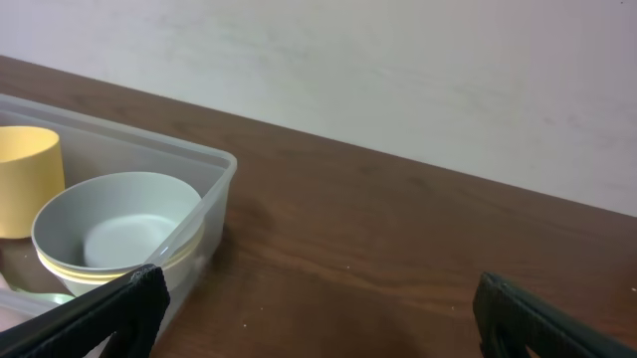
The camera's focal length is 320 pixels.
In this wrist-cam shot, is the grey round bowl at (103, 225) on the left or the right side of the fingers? left
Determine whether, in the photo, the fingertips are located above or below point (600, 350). above
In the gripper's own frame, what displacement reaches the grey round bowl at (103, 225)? 19.6 cm to the left, 9.1 cm down and 17.6 cm forward
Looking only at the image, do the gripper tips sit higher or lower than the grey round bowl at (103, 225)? lower
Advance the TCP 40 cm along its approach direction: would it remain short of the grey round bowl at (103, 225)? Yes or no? no
